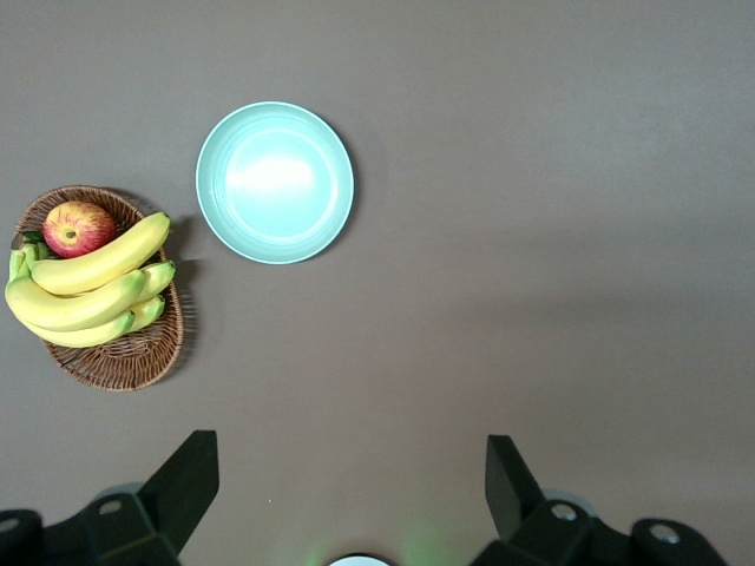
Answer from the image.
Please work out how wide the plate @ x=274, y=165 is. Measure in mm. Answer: 197
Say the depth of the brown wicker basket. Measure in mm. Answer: 639
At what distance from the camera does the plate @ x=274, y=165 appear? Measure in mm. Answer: 579
